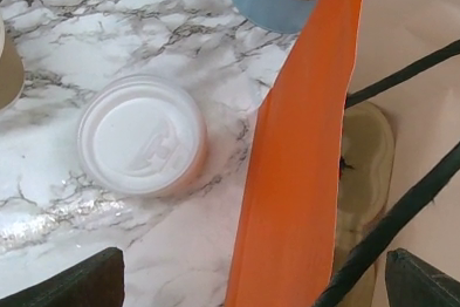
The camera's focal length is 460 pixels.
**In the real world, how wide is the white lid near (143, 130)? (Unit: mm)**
That'd be about 94 millimeters.

